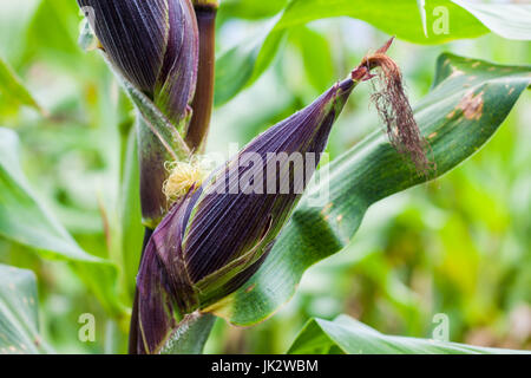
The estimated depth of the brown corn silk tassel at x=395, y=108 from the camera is 585 mm.
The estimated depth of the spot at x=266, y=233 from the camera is 576 mm.
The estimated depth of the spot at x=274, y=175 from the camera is 563 mm.
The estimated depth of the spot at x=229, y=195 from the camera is 571 mm.
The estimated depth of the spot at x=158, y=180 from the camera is 632 mm.
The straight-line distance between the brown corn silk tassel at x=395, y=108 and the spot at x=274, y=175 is 107 mm.
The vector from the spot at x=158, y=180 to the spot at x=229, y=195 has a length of 86 mm.
